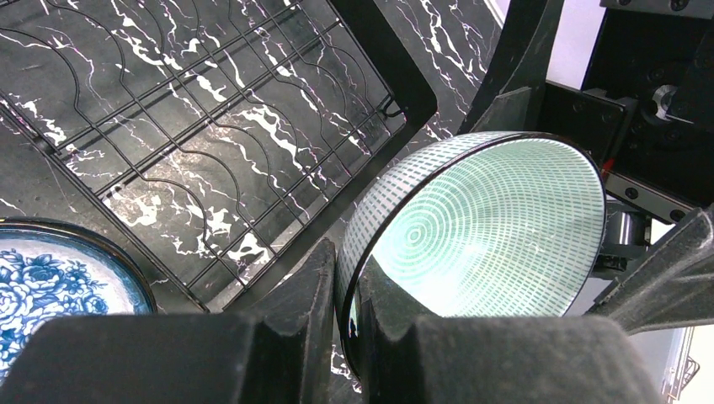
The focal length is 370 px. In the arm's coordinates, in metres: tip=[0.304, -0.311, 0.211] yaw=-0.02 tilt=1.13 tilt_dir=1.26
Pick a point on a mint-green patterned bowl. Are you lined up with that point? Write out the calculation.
Mint-green patterned bowl: pixel (497, 227)
Spot straight below the gripper: (229, 257)
Offset right in the image ≈ 0.053 m
Offset up in the image ≈ 0.009 m
Image right, in the arm's axes = (cos(yaw), sin(yaw)) = (cos(-0.02), sin(-0.02)) = (1.000, -0.020)
Image up, in the arm's axes = (-sin(yaw), cos(yaw)) = (0.020, 1.000)
Move = offset right · image right + offset up · image up = 0.053 · (1.000, -0.020) + 0.009 · (0.020, 1.000) = (0.053, 0.008) m
Target = tip + move = (0.304, -0.311) + (0.053, 0.008) = (0.357, -0.303) m
Distance to move = √(0.053² + 0.008²) = 0.054 m
Lined up (within 0.02 m)? 0.054 ≥ 0.02, so no
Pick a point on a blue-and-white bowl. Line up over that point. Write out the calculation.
Blue-and-white bowl: pixel (50, 286)
Spot straight below the gripper: (229, 257)
Offset right in the image ≈ -0.113 m
Offset up in the image ≈ -0.019 m
Image right, in the arm's axes = (cos(yaw), sin(yaw)) = (cos(-0.02), sin(-0.02)) = (1.000, -0.020)
Image up, in the arm's axes = (-sin(yaw), cos(yaw)) = (0.020, 1.000)
Move = offset right · image right + offset up · image up = -0.113 · (1.000, -0.020) + (-0.019) · (0.020, 1.000) = (-0.113, -0.017) m
Target = tip + move = (0.304, -0.311) + (-0.113, -0.017) = (0.191, -0.328) m
Distance to move = √((-0.113)² + (-0.017)²) = 0.114 m
Lined up already (within 0.02 m)? 0.114 ≥ 0.02, so no
